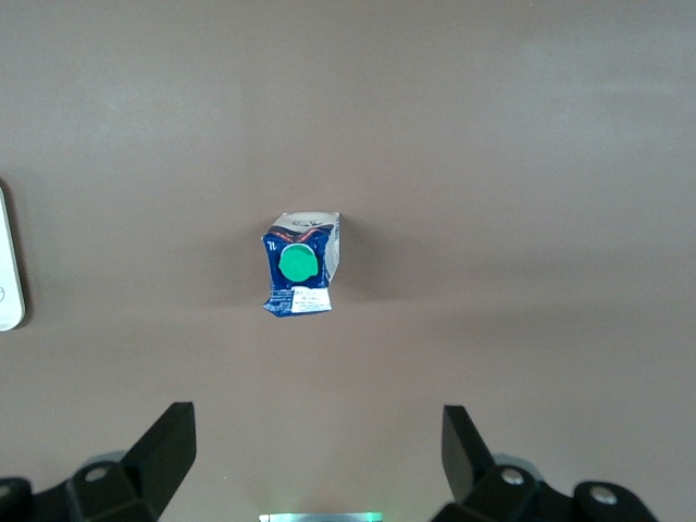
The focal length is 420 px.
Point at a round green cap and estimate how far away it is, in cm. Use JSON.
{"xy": [298, 260], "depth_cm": 37.1}
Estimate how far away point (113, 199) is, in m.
0.551
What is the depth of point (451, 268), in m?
0.574
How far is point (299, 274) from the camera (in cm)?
37.4
